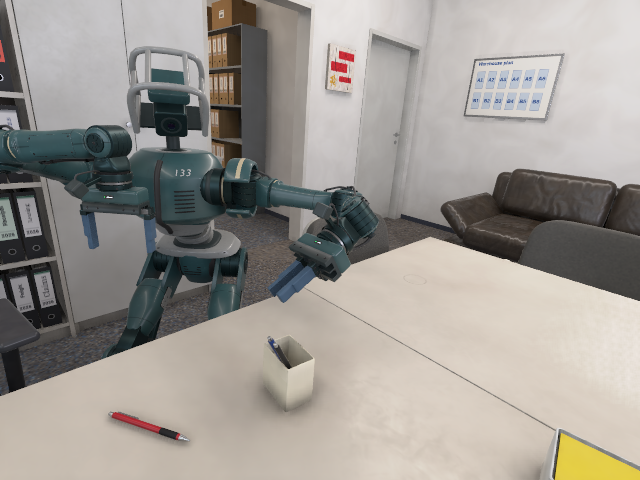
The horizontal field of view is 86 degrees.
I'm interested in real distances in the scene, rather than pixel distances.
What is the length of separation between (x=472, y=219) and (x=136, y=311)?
2638 mm

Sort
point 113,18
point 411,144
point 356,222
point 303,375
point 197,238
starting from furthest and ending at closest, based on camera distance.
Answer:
point 411,144
point 113,18
point 197,238
point 356,222
point 303,375

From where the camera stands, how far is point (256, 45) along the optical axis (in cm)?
365.3

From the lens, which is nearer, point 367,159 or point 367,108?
point 367,108

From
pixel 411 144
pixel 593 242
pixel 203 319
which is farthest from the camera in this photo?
pixel 411 144

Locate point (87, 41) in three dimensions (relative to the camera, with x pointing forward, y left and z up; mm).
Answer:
(1524, 1025, 875)

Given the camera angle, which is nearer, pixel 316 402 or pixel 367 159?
pixel 316 402

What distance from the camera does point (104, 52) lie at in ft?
5.174

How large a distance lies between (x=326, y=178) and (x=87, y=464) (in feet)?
10.206

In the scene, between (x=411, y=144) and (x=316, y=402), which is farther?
(x=411, y=144)

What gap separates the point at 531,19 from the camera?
317.7 centimetres

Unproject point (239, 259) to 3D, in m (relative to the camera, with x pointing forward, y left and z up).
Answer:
(1.309, 0.305, -0.074)

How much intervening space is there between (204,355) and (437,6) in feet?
14.419

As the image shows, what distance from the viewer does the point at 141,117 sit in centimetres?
97.9

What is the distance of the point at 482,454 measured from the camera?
0.517 metres

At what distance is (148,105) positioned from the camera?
1014mm

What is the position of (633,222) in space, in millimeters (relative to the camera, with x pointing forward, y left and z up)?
(2594, -2353, 131)

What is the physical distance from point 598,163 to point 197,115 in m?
3.446

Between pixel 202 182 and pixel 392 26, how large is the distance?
130.59 inches

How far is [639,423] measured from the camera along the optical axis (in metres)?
0.595

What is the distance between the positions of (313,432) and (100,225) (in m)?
1.702

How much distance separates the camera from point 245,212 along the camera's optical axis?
1007 mm

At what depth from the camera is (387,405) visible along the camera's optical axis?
594 millimetres
